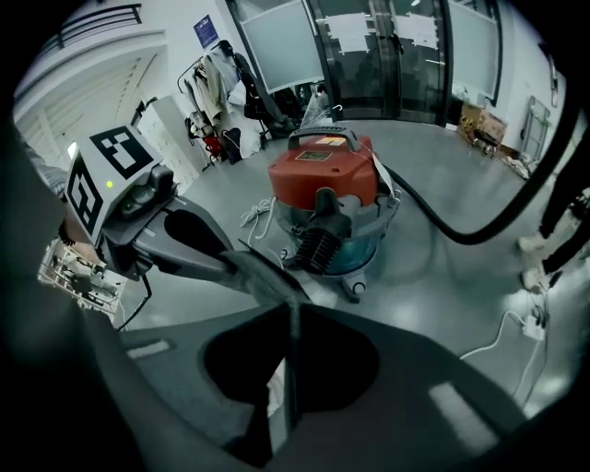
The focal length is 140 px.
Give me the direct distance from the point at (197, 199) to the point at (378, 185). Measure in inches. 69.6 inches
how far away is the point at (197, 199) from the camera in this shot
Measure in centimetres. 139.7 centimetres
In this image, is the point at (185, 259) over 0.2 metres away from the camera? no
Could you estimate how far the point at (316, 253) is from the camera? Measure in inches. 7.1 inches
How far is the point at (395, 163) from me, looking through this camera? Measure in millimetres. 837 millimetres
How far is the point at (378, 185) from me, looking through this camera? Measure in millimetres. 231 millimetres
